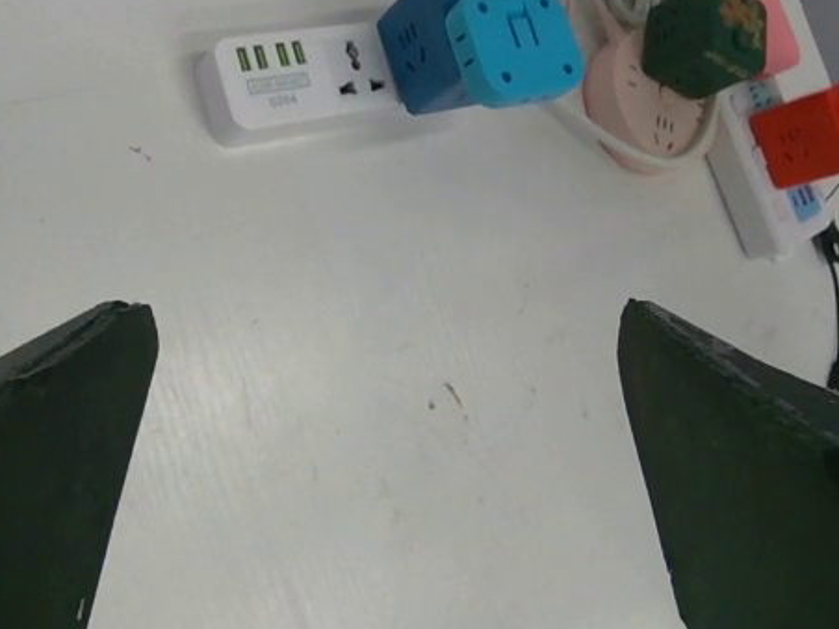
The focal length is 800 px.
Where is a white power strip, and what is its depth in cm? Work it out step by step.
Location: (294, 82)
Edges: (203, 97), (389, 63)
Size in the image = √((389 − 203)² + (97 − 63)²) = 189 px
Real size ≈ 10.7 cm
Distance from the camera = focal length × real size ÷ size in the image = 800 × 10.7 ÷ 189 = 45.3 cm
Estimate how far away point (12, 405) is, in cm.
9.3
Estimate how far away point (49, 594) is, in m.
0.10
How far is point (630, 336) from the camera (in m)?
0.14
